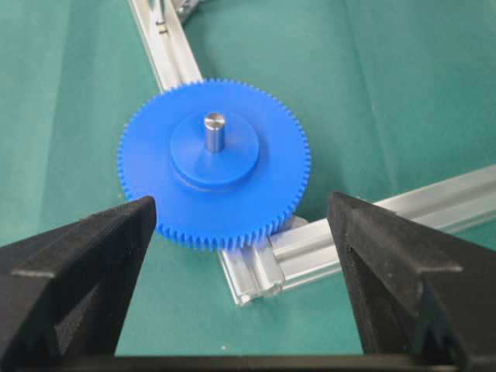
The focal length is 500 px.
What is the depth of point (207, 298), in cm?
30.8
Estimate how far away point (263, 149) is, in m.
0.310
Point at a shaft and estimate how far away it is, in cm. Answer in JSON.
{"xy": [215, 130], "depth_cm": 27.9}
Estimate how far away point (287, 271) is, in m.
0.292
